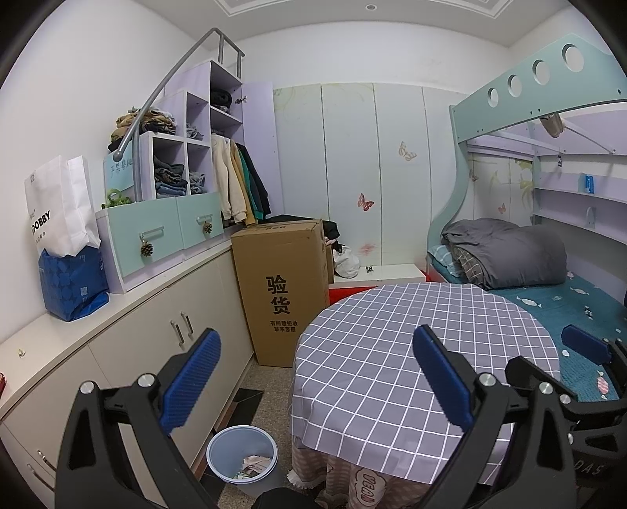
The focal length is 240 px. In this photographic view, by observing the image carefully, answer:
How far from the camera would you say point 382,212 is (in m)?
1.721

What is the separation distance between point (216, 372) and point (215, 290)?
386 millimetres

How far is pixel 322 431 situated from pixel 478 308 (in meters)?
0.469

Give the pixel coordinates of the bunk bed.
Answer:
(575,313)

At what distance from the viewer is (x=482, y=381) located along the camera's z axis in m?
0.060

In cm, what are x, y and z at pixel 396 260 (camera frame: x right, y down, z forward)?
(63.9, -1.3, 181.3)

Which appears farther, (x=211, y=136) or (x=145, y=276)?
(x=211, y=136)

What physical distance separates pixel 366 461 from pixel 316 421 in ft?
0.312

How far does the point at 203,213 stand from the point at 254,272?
1.301 feet

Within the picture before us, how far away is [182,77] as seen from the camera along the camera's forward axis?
1026 mm

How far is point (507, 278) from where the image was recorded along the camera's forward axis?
1.038 metres

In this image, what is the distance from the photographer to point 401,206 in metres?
1.687

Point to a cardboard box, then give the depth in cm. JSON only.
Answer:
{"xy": [284, 290], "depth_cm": 120.5}

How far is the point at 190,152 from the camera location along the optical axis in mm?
1114

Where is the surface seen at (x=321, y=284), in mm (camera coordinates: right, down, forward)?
(32, 109, 1199)

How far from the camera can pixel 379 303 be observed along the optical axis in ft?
1.960

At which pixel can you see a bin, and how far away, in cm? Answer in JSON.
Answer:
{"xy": [243, 456], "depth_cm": 68.4}

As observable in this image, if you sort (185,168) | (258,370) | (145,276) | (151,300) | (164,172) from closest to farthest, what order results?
(151,300)
(145,276)
(164,172)
(185,168)
(258,370)

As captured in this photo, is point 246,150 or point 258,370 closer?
point 258,370

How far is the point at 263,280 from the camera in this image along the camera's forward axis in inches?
47.32

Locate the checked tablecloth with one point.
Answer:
[407, 354]
